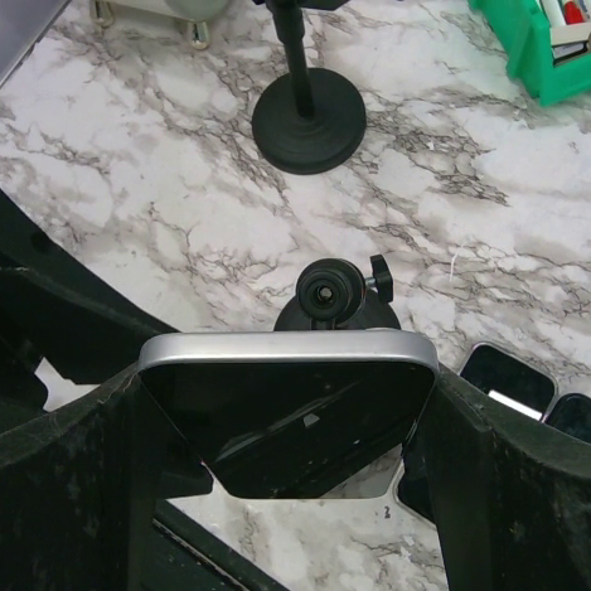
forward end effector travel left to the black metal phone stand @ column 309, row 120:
35.5 centimetres
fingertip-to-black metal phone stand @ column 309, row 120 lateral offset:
0.6 centimetres right
